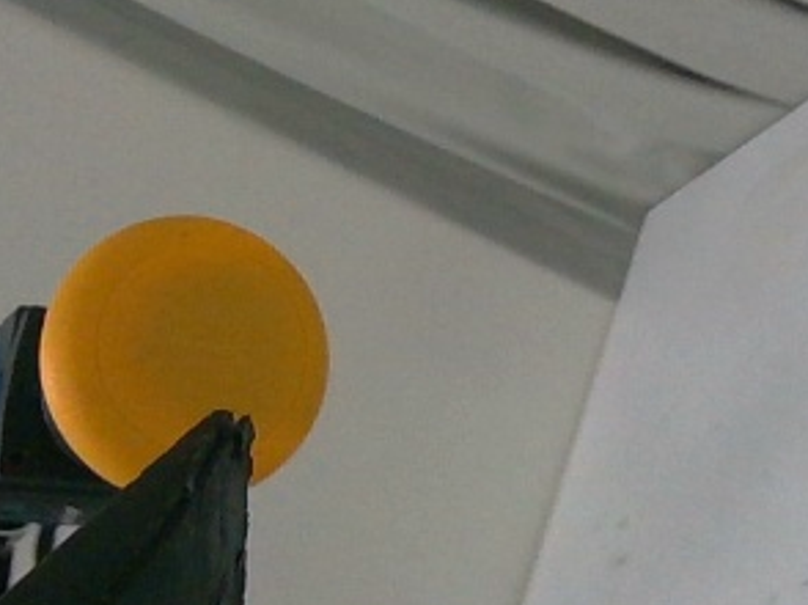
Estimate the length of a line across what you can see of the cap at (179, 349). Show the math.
Actual span ≈ 3.7 cm
Opposite edges: (38, 355), (327, 343)
Span in pixels = √((327 - 38)² + (355 - 343)²) = 289 px
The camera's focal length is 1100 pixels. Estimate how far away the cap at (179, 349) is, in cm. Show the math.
Distance from the camera = focal length × actual span / span in pixels = 1100 × 3.7 / 289 = 14.1 cm
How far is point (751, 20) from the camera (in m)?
0.71
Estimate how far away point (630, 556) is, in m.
0.74
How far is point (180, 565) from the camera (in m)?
0.08
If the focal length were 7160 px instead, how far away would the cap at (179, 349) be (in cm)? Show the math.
Distance from the camera = focal length × actual span / span in pixels = 7160 × 3.7 / 289 = 91.7 cm
